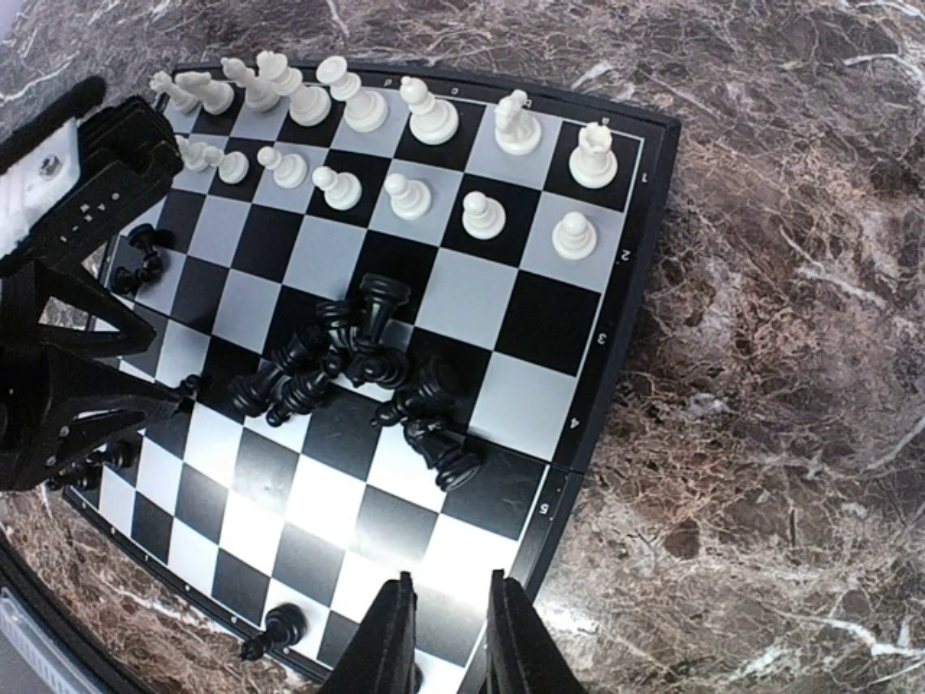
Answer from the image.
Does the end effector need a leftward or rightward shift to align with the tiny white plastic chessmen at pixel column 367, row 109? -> left
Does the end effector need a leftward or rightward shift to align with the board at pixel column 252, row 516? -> left
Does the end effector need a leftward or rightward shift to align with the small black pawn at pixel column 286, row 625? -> left
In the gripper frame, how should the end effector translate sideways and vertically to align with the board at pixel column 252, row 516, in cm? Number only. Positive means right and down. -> -8.9, +6.8
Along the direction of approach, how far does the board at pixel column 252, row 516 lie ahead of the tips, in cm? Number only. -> 8.8
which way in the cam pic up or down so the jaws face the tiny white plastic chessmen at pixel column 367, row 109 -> up
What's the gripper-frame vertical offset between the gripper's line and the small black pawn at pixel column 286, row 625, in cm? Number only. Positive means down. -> +10.4
